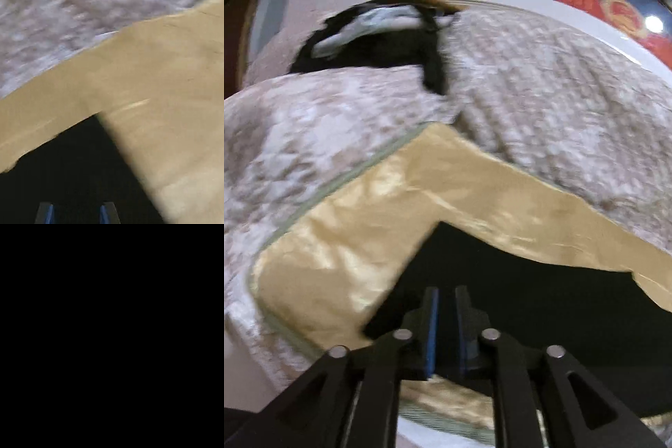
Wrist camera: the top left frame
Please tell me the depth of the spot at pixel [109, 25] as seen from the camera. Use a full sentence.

The spot at pixel [109, 25] appears at a camera distance of 563 mm.

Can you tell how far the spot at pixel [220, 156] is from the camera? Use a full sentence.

Relative to the camera, the spot at pixel [220, 156] sits at a depth of 196 mm.

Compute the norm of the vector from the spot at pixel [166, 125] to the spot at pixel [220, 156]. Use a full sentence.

The real-world distance between the spot at pixel [166, 125] and the spot at pixel [220, 156] is approximately 71 mm.

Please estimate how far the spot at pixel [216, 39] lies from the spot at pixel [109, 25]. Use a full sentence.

distance from the spot at pixel [216, 39] to the spot at pixel [109, 25] is roughly 278 mm

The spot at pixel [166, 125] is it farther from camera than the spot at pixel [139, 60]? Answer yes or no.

No

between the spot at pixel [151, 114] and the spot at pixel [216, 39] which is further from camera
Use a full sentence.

Depth comparison of the spot at pixel [151, 114] and the spot at pixel [216, 39]: the farther is the spot at pixel [216, 39].

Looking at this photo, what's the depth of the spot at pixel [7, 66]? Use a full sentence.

Measured from the camera, the spot at pixel [7, 66] is 506 mm away.

